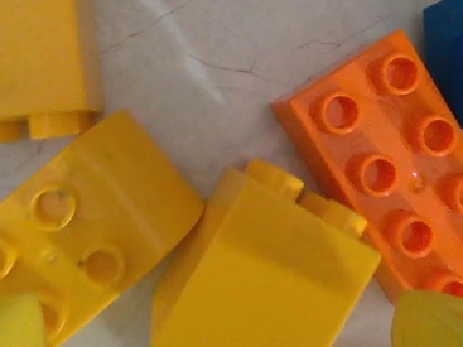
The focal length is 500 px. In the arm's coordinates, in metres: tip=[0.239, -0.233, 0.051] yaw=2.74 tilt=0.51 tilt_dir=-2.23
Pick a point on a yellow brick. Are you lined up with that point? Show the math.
Yellow brick: at (259, 292)
Going straight down, the gripper lands at: (216, 313)
Offset right in the image ≈ 0.008 m
Offset up in the image ≈ 0.004 m
Image right, in the arm's axes = (cos(yaw), sin(yaw)) = (cos(2.74), sin(2.74)) = (-0.920, 0.391)
Image up, in the arm's axes = (-sin(yaw), cos(yaw)) = (-0.391, -0.920)
Move = offset right × image right + offset up × image up = 0.008 × (-0.920, 0.391) + 0.004 × (-0.391, -0.920) = (-0.009, -0.001) m
Target = tip + move = (0.239, -0.233) + (-0.009, -0.001) = (0.230, -0.234) m
Distance to move = √((-0.009)² + (-0.001)²) = 0.009 m
Lined up (within 0.02 m)? 0.009 < 0.02, so yes
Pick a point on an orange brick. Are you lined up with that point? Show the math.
Orange brick: at (376, 134)
Going straight down, the gripper lands at: (216, 313)
Offset right in the image ≈ 0.038 m
Offset up in the image ≈ 0.034 m
Image right, in the arm's axes = (cos(yaw), sin(yaw)) = (cos(2.74), sin(2.74)) = (-0.920, 0.391)
Image up, in the arm's axes = (-sin(yaw), cos(yaw)) = (-0.391, -0.920)
Move = offset right × image right + offset up × image up = 0.038 × (-0.920, 0.391) + 0.034 × (-0.391, -0.920) = (-0.048, -0.016) m
Target = tip + move = (0.239, -0.233) + (-0.048, -0.016) = (0.191, -0.249) m
Distance to move = √((-0.048)² + (-0.016)²) = 0.051 m
Lined up (within 0.02 m)? 0.051 ≥ 0.02, so no
